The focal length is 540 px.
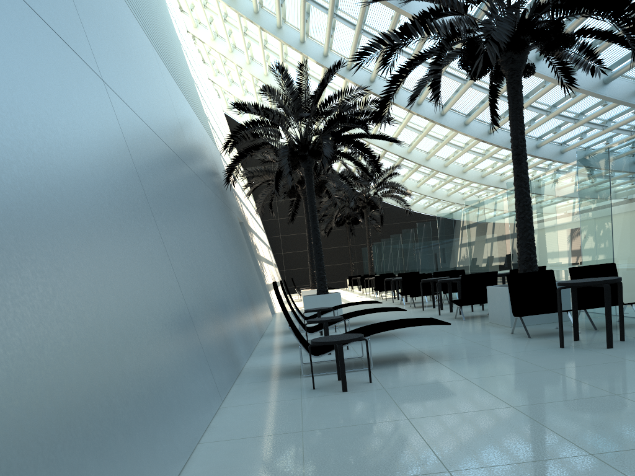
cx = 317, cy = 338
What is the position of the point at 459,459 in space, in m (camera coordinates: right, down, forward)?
(0.85, 0.72, 3.22)

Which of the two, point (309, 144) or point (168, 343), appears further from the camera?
point (309, 144)

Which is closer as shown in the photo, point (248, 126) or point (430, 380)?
point (430, 380)

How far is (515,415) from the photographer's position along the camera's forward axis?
397 cm

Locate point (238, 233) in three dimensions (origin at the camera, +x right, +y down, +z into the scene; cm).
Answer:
(-214, -283, 1460)

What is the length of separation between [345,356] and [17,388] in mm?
5760

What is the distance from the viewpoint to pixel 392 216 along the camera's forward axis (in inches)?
1533

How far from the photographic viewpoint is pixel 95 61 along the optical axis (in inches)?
199

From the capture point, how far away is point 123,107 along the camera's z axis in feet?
18.3

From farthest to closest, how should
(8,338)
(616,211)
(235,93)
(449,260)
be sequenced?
(235,93), (449,260), (616,211), (8,338)

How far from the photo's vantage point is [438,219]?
16879 millimetres

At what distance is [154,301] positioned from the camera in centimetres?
426

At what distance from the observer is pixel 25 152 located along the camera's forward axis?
2.82m

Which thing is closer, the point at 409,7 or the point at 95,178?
the point at 95,178

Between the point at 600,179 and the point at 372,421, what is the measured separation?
662cm

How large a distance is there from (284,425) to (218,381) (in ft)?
4.88

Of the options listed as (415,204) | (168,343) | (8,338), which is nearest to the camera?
(8,338)

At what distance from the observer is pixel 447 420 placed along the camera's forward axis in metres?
4.03

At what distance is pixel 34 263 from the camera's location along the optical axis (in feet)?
8.22

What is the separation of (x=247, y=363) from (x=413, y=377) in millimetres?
3040

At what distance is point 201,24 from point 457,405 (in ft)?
87.1

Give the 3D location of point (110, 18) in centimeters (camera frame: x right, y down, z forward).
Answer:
(-251, -388, 655)

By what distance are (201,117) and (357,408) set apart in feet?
45.1
